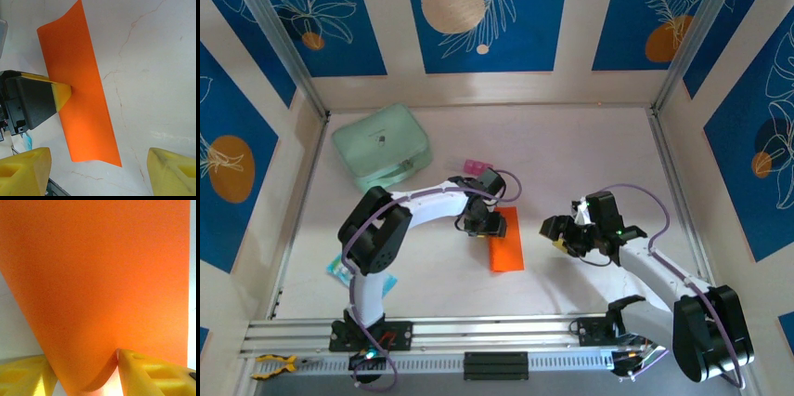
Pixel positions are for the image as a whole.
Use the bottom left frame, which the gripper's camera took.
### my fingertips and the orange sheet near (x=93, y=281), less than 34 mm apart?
No

